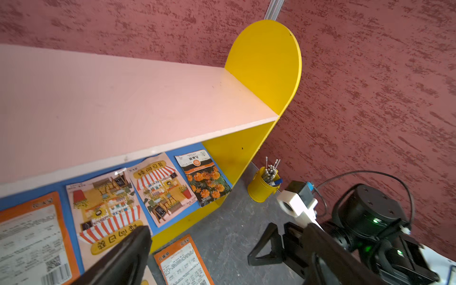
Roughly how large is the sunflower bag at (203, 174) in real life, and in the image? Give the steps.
True span ~ 16.7 cm
Edge pixels: (191, 152), (216, 198)
Span in the image = sqrt((216 - 191)**2 + (198 - 152)**2) = 52 px
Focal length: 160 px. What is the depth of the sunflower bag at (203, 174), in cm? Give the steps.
Distance = focal length * true span / span in the image = 160 * 16.7 / 52 = 51.4 cm
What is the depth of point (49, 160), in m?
0.12
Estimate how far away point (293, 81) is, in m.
0.32
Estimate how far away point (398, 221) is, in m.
0.23
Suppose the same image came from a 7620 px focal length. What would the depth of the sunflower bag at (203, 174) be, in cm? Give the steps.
Distance = focal length * true span / span in the image = 7620 * 16.7 / 52 = 2447.2 cm
